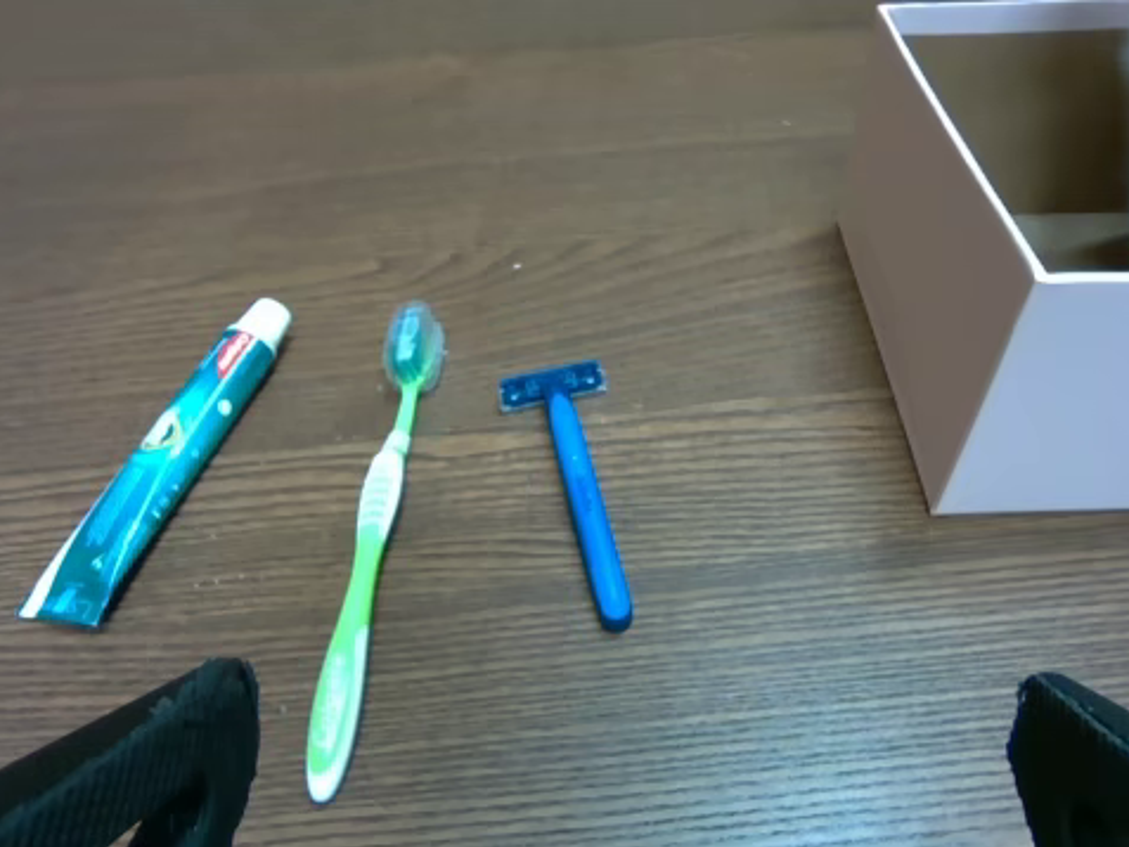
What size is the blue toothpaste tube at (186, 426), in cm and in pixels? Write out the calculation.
Real size ≈ 14.4 cm
Endpoints: (57, 621), (269, 302)
Size in the image = √((269 − 57)² + (621 − 302)²) = 383 px
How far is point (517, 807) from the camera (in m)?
0.206
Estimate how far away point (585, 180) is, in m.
0.422
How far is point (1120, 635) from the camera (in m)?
0.234
